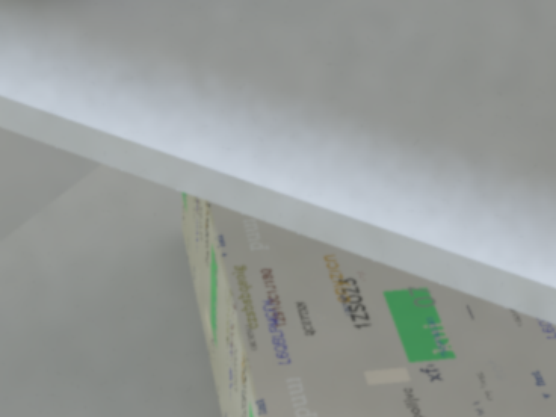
camera distance the surface at (237, 416) minus the surface at (159, 76): 88mm
Distance (the surface at (393, 355), the surface at (218, 311)): 79mm
depth of the surface at (522, 138): 409mm
